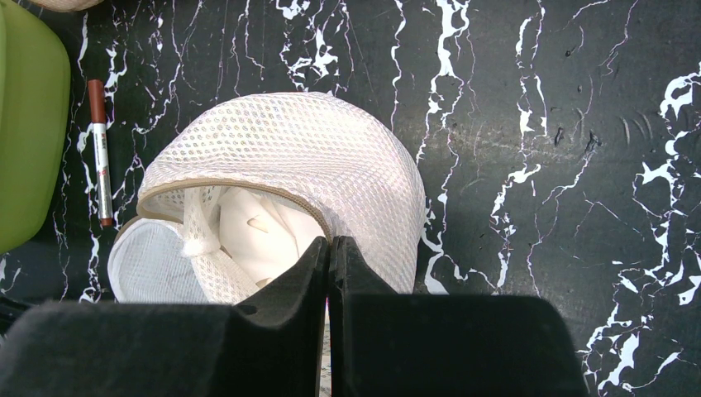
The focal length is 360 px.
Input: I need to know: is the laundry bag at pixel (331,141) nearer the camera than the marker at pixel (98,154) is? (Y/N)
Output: Y
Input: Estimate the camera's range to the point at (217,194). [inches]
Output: 9.2
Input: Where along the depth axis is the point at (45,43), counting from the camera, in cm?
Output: 32.7
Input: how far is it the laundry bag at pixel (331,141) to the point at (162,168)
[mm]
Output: 97
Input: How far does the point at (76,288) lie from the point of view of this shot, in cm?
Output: 37.2
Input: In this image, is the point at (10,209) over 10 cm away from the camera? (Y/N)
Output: Y
